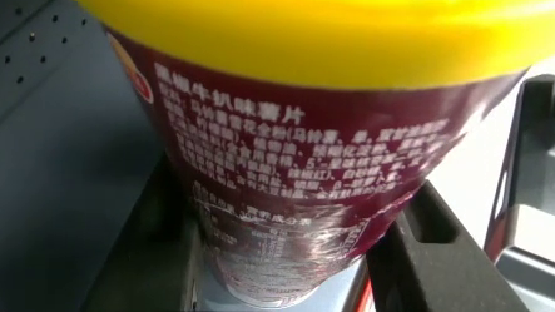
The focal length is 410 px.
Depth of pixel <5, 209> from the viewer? 266 millimeters
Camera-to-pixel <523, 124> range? 518 millimeters
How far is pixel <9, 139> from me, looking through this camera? 289 millimeters
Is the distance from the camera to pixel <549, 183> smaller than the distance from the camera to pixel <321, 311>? nope
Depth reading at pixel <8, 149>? 285 millimeters
